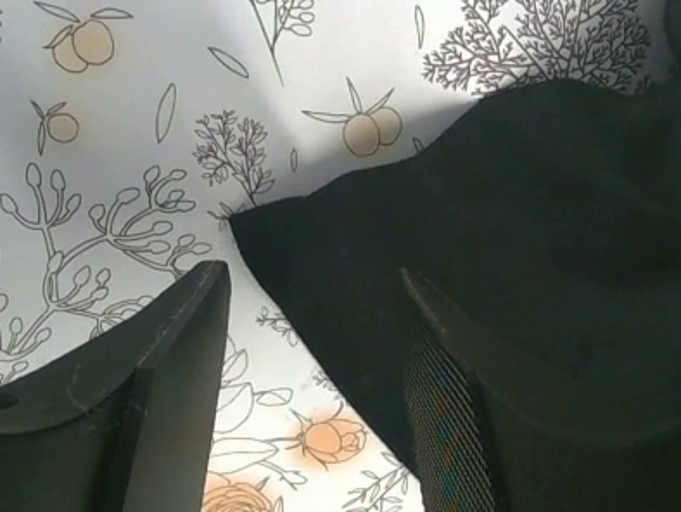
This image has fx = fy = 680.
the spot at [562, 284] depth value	19.0 cm
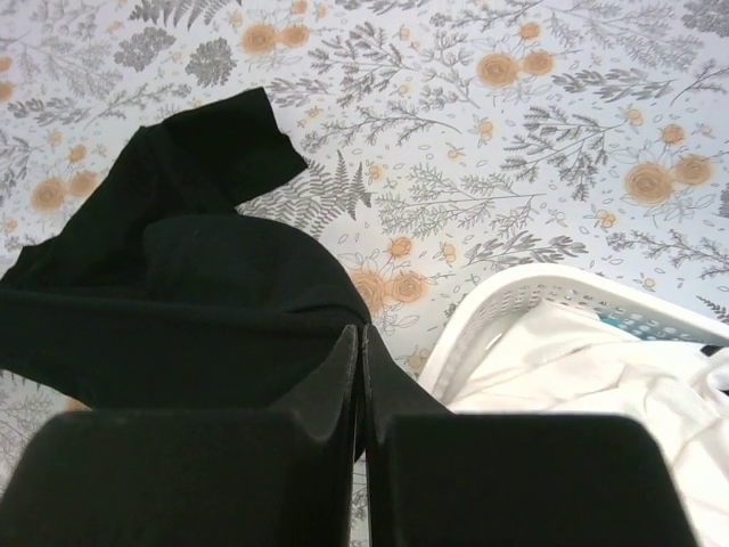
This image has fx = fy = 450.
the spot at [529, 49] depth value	44.9 cm
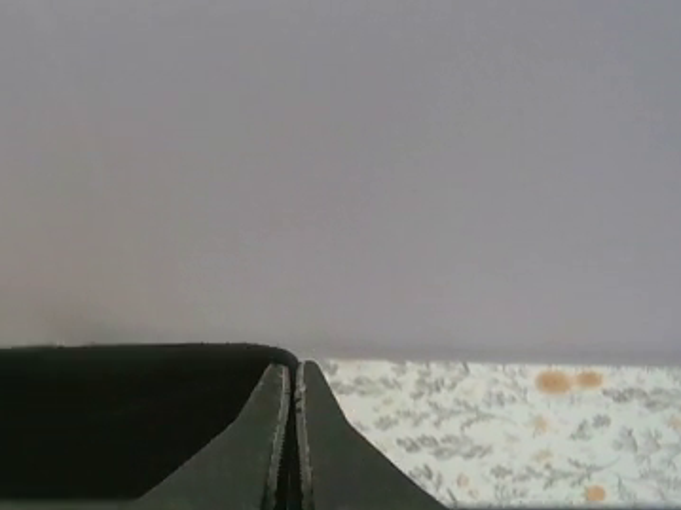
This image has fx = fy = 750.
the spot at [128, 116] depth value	86.4 cm
